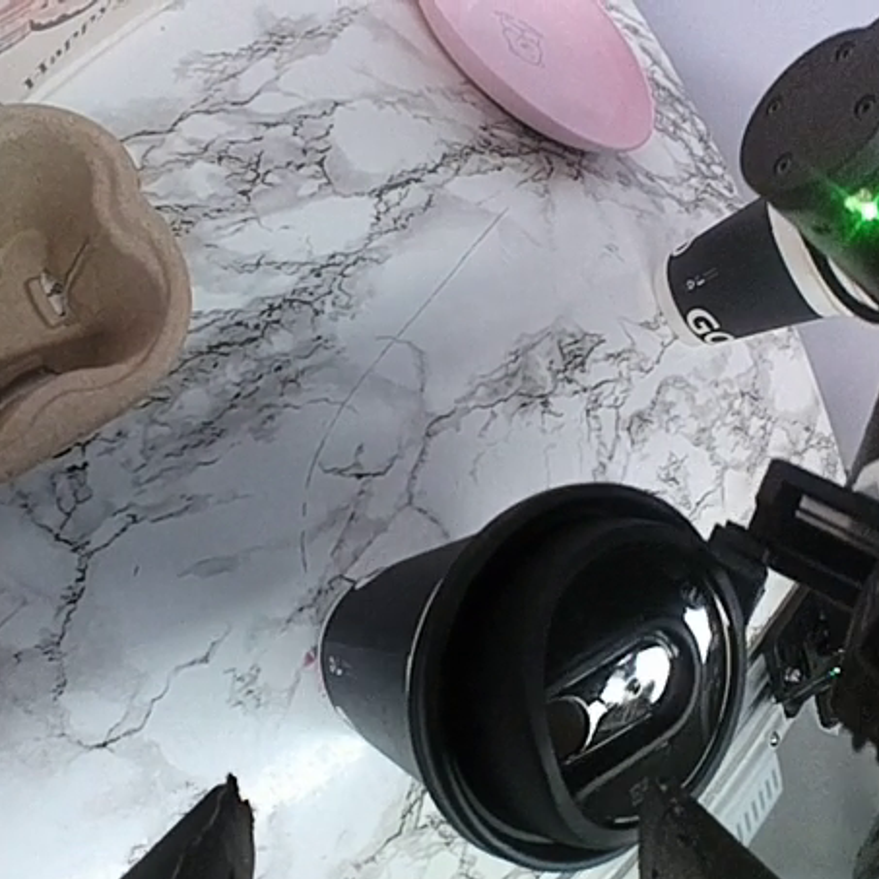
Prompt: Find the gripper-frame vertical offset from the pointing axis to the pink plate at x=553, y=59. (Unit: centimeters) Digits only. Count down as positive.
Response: -18.7

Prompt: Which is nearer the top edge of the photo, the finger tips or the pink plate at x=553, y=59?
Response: The pink plate at x=553, y=59

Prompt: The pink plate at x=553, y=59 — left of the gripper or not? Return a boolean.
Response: False

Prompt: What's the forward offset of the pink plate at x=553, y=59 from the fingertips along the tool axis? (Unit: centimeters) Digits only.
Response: 39.3

